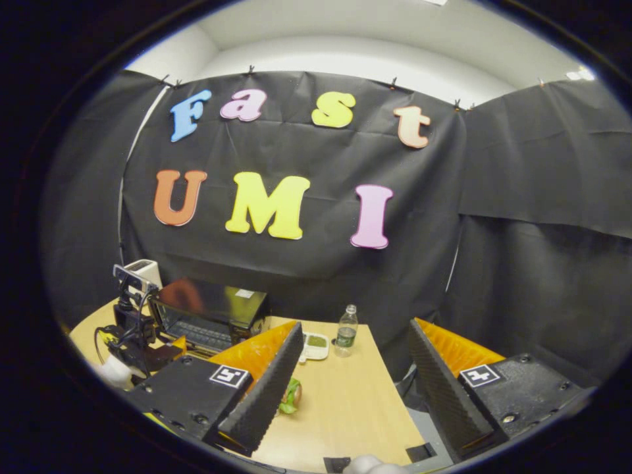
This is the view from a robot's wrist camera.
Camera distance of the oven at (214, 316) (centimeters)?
47.1 centimeters
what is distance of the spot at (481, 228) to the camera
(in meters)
0.665 meters
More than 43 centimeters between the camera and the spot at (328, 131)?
Yes
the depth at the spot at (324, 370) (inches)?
20.6 inches
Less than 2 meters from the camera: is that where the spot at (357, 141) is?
Yes
